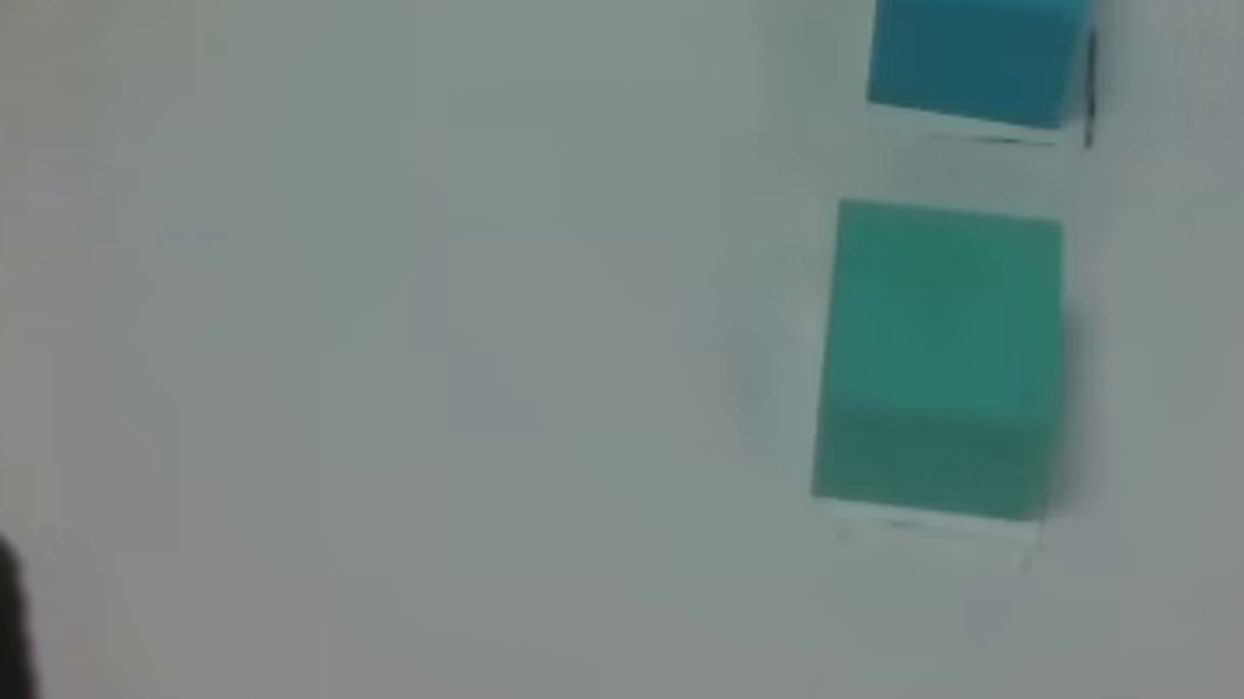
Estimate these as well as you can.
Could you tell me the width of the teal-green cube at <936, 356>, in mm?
About 41 mm.

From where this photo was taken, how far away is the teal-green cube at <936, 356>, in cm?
Roughly 36.0 cm from the viewpoint.

